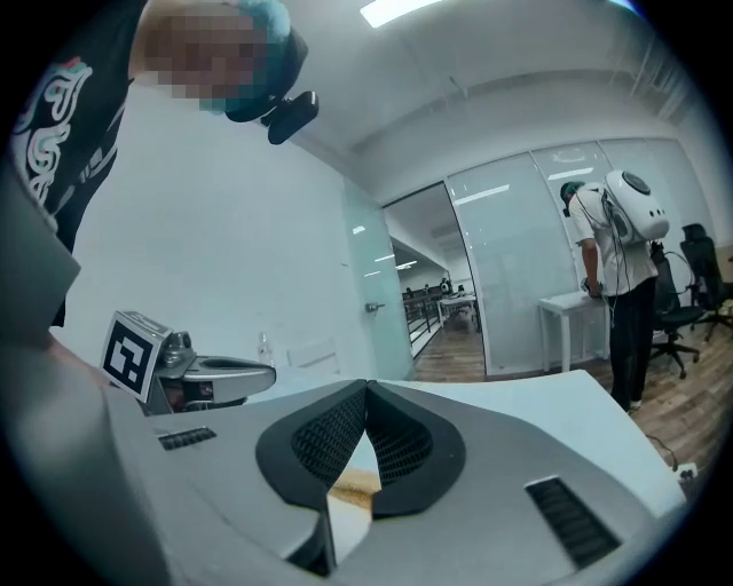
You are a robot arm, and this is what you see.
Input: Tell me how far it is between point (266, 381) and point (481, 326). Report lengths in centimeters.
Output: 192.6 cm.
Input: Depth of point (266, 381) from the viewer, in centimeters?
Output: 16.9 cm.
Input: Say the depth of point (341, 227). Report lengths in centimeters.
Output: 145.2 cm.
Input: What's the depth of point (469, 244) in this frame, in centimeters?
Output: 160.7 cm.
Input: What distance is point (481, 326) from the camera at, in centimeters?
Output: 156.9 cm.
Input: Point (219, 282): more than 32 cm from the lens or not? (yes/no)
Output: Yes.
